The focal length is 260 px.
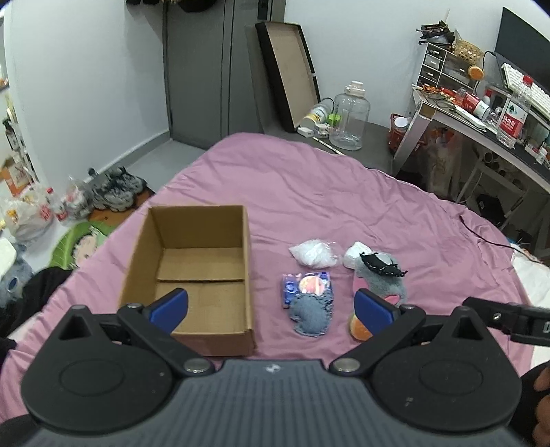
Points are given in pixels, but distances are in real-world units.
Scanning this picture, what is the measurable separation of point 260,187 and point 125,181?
897 millimetres

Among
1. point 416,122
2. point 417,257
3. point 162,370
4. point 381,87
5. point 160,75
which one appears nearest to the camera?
point 162,370

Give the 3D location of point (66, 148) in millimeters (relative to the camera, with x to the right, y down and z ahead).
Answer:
(-1025, -405, 921)

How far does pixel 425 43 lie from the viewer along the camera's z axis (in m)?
0.583

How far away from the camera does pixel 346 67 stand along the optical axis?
2.894ft

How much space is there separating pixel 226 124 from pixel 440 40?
116.5 cm

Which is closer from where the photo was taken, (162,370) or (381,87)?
(162,370)

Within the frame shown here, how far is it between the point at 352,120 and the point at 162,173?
1.057 meters

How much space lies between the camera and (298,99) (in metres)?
0.858

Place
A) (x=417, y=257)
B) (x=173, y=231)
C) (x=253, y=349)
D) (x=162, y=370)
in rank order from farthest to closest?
(x=417, y=257) > (x=173, y=231) > (x=253, y=349) > (x=162, y=370)

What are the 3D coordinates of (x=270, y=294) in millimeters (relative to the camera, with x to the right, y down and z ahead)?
(-3, 96, 370)

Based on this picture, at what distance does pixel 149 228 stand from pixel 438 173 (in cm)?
95.7

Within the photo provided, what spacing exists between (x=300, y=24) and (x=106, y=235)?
1237mm

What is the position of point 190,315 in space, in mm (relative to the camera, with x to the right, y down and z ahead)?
(-114, 121, 331)

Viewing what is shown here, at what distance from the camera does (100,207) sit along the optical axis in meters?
1.050

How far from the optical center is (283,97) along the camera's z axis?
75.6 centimetres

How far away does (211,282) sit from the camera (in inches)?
14.70

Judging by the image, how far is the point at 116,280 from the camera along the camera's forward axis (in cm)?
35.5

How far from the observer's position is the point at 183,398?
4.6 centimetres

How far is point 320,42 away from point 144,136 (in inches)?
45.69

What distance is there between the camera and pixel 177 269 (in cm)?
38.2

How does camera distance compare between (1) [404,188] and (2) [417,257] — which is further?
(1) [404,188]

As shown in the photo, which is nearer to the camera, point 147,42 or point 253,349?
point 253,349
